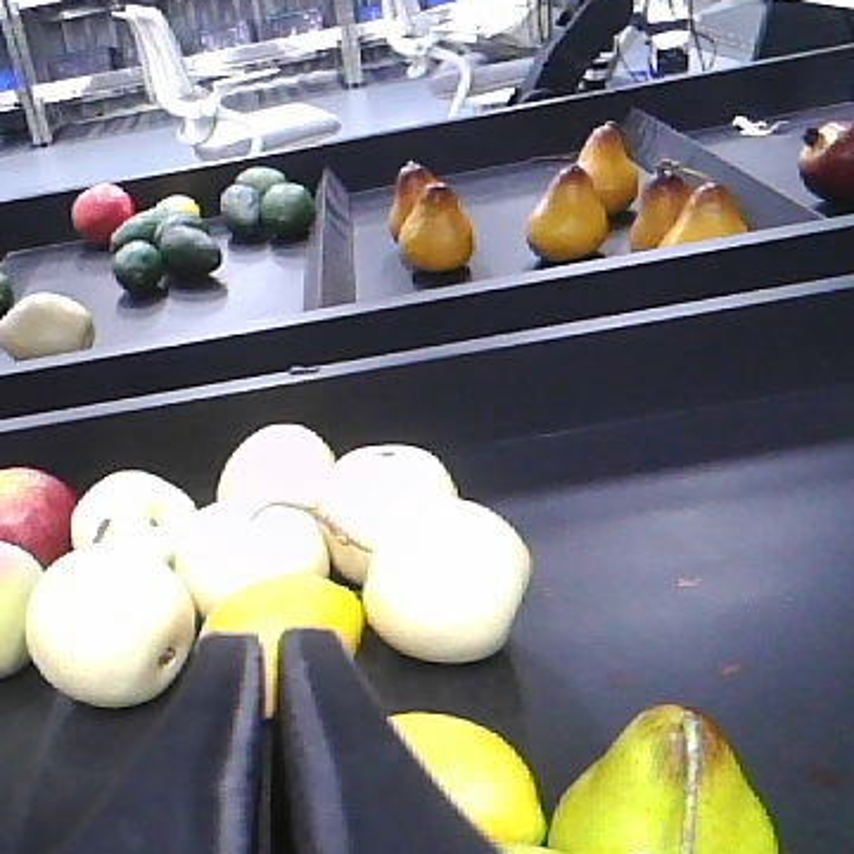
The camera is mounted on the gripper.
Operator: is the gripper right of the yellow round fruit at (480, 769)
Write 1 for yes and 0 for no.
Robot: 0
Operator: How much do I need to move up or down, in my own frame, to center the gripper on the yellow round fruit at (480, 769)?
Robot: 207 millimeters down
